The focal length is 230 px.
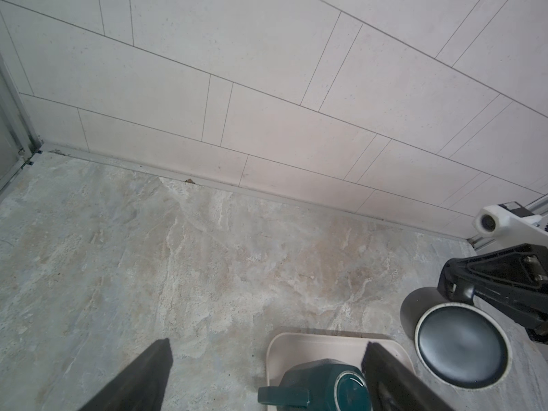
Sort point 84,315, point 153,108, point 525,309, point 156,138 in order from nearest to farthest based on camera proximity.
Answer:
1. point 525,309
2. point 84,315
3. point 153,108
4. point 156,138

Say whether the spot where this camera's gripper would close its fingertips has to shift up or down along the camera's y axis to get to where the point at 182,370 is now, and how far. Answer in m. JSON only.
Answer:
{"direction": "down", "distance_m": 0.145}

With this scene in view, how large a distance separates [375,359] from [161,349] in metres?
0.078

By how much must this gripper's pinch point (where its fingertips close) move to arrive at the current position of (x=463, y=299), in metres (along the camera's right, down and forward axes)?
(0.209, 0.040, 0.158)

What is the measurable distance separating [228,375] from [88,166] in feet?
1.370

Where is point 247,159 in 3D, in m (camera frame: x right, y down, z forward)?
(-0.060, -0.092, 0.503)

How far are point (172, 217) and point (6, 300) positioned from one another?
223 millimetres

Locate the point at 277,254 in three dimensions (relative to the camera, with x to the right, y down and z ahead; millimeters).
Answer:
(6, 92, 449)

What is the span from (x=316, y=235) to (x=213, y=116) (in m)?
0.313

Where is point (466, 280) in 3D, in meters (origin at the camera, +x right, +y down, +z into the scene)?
(0.208, 0.077, 0.250)

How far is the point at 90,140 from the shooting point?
443mm

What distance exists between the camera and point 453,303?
0.794 feet

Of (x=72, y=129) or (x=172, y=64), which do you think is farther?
(x=72, y=129)

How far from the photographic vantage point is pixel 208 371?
29.4cm

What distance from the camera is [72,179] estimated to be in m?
0.391

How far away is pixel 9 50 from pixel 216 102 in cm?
29.5

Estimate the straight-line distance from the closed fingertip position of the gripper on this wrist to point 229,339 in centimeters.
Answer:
27.6

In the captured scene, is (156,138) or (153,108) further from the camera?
(156,138)

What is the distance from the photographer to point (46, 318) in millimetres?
268

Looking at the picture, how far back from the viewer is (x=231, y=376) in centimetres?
30.1

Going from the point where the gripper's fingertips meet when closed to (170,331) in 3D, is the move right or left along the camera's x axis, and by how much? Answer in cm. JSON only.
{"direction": "left", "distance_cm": 14.1}

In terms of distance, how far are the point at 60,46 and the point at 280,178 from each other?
0.419 metres

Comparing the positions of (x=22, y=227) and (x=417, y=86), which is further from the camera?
(x=417, y=86)

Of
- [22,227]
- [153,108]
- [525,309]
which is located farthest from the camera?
[153,108]

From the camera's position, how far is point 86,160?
425 mm

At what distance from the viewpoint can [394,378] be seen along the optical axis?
6.9 cm

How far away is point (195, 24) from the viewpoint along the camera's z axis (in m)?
0.334
